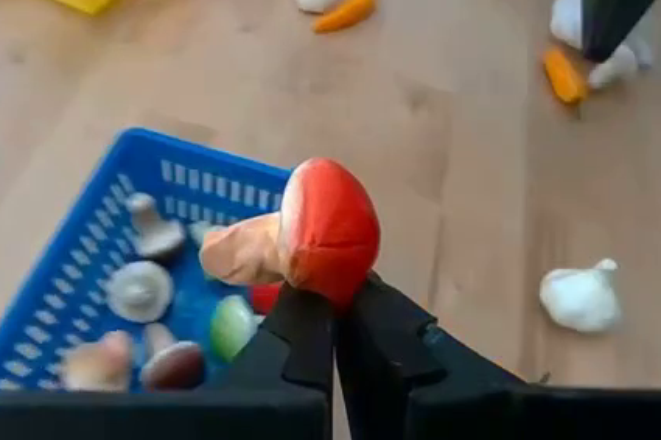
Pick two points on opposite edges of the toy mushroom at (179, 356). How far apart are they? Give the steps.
Actual span ≈ 2.2 cm
Endpoints: (150, 356), (202, 356)
Span in the image = 202 - 150 = 52 px
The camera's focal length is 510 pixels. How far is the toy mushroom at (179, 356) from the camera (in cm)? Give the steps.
Depth = focal length · actual span / span in the image = 510 · 2.2 / 52 = 21.6 cm
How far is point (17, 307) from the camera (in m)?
0.18
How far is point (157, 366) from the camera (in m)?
0.21
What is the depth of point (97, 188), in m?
0.22
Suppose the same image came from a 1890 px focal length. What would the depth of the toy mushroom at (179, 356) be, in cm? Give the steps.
Depth = focal length · actual span / span in the image = 1890 · 2.2 / 52 = 80.0 cm
